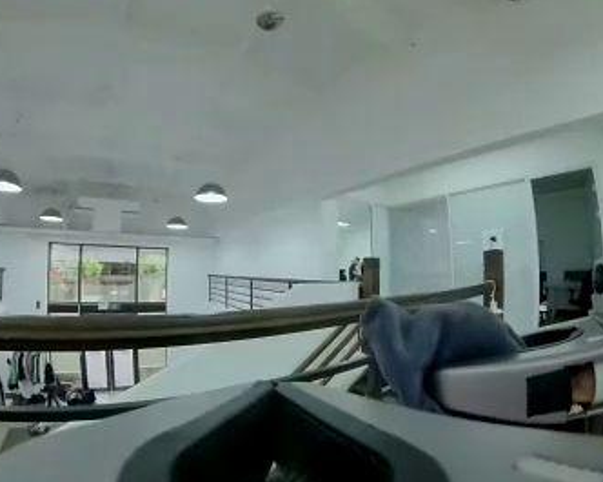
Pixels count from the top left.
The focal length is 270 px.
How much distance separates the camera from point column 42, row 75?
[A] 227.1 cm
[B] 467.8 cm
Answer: A
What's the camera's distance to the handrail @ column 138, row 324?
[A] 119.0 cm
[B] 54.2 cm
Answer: B
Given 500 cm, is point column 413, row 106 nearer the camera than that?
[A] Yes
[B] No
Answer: A
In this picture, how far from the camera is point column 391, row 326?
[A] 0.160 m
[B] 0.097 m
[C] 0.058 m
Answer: A
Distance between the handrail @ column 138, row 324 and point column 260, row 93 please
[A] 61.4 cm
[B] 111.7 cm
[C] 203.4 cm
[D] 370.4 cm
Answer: D
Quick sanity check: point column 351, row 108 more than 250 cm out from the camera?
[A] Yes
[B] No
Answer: A
